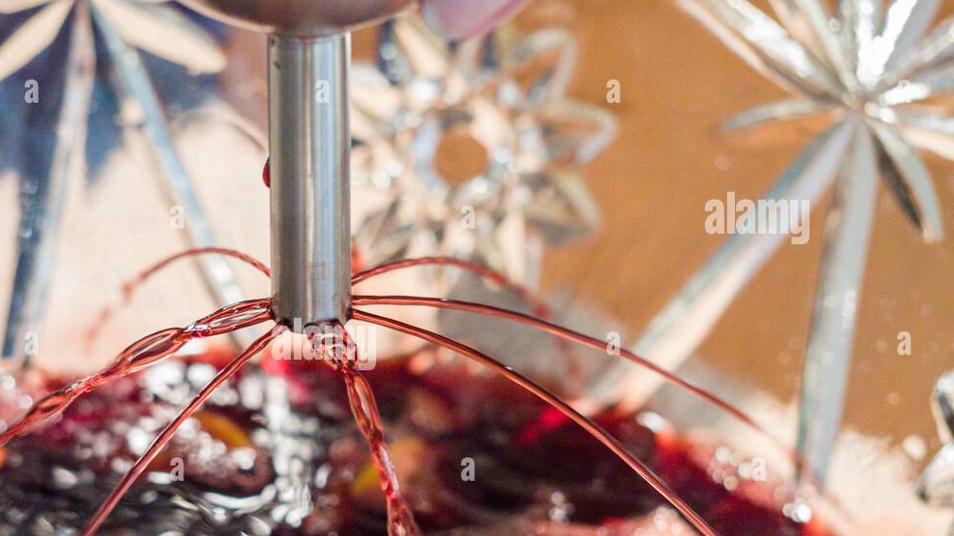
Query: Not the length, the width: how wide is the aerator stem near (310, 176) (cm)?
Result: 1.2 cm.
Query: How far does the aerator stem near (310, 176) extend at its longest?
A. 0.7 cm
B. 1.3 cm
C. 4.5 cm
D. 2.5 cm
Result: C.
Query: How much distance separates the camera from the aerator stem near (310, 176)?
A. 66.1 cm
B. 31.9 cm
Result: B.
